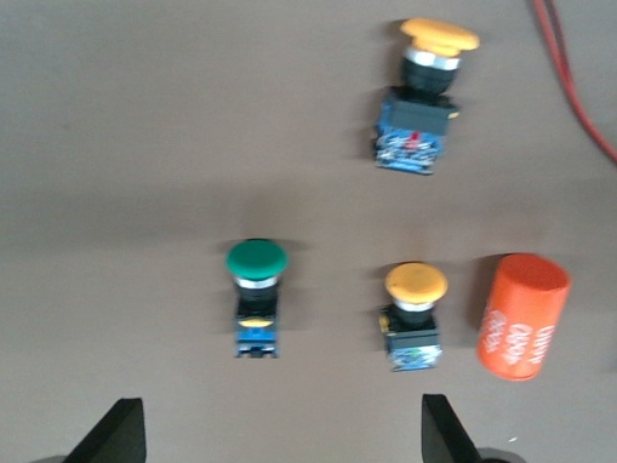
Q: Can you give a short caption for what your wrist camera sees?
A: Push buttons and an orange cylinder on a grey surface
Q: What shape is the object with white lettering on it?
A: It is a cylinder.
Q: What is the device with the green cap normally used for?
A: Pressing to operate a machine or circuit
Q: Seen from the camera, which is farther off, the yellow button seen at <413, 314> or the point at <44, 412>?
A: the point at <44, 412>
